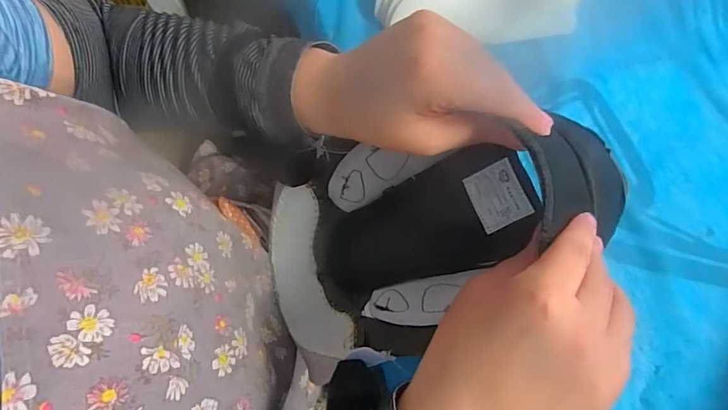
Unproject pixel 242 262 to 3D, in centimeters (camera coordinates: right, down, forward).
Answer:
(-9.3, 4.4, 35.2)

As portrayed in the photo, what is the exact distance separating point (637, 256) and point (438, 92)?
0.257 m

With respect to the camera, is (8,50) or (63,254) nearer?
(63,254)

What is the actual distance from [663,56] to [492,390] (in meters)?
0.401

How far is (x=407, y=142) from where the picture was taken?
0.910 feet

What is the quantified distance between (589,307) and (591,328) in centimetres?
1.1

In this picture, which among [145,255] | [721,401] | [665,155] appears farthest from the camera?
[665,155]

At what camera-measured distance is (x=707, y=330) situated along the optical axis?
36.7cm

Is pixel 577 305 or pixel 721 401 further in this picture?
pixel 721 401

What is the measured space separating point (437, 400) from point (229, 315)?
14.6cm

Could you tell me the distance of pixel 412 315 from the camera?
32.3cm

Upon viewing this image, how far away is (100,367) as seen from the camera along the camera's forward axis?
0.212 m

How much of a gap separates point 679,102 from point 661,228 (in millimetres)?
127

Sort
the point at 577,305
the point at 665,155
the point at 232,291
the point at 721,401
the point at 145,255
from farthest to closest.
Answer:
the point at 665,155
the point at 721,401
the point at 232,291
the point at 145,255
the point at 577,305

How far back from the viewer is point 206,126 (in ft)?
1.161

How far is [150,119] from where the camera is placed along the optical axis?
0.356m

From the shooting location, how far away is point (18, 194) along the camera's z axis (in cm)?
20.8

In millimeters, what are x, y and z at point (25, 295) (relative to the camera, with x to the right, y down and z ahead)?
(-148, 40, 202)

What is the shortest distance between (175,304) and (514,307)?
17.9cm

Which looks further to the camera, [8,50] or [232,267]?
[232,267]

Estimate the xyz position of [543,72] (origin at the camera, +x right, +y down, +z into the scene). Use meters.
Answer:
(0.171, -0.126, 0.438)

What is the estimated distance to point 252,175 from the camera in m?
0.602

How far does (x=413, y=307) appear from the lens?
0.329m
